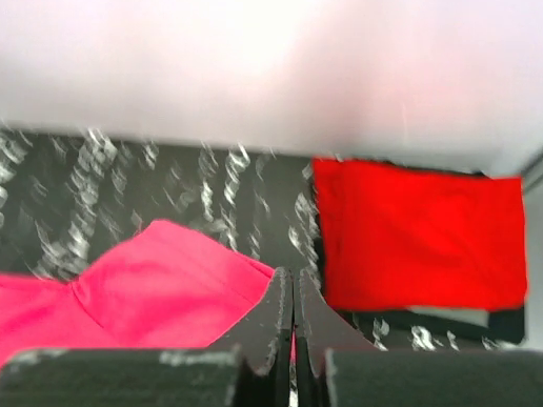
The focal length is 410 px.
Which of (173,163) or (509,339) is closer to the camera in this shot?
(509,339)

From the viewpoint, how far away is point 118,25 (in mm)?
446

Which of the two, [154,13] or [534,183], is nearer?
[154,13]

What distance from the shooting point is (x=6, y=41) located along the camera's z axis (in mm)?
491

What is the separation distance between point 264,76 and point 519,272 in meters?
0.367

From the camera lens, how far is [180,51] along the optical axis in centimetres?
46.7

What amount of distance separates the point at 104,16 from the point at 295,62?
199 millimetres

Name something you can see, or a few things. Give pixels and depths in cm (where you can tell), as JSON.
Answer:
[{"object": "folded red t-shirt", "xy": [415, 231], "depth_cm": 48.6}, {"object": "dark tray", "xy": [436, 321], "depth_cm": 50.0}, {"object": "cloth", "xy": [146, 284]}]

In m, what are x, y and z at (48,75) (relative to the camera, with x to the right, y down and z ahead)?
(-0.277, -0.160, 0.538)

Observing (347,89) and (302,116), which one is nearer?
(347,89)

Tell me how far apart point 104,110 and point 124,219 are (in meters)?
0.154

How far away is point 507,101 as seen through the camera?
46.2 centimetres

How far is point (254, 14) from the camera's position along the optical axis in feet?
1.335

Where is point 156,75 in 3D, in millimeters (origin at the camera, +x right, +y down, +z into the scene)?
(-137, -153, 511)

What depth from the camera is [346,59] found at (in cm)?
44.2

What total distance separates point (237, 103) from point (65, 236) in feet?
1.000

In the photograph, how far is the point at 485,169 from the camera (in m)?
0.603

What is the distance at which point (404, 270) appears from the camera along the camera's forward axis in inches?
18.36
